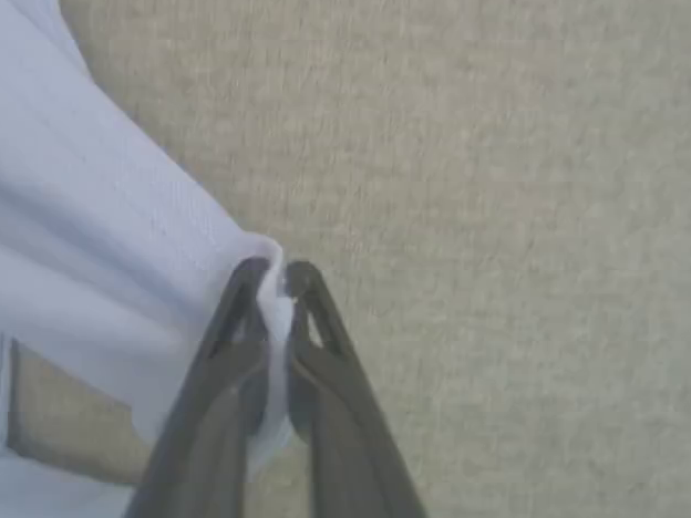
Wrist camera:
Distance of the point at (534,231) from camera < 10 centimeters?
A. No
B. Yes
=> A. No
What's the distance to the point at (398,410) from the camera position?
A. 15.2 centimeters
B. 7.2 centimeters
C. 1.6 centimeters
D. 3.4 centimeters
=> A. 15.2 centimeters
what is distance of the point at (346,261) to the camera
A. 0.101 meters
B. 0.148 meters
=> B. 0.148 meters
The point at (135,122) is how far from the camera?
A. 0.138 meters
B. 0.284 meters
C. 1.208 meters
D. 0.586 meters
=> A. 0.138 meters
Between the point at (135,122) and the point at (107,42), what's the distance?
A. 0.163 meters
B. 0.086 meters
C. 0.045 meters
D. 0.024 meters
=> D. 0.024 meters
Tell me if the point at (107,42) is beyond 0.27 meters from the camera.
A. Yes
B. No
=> B. No
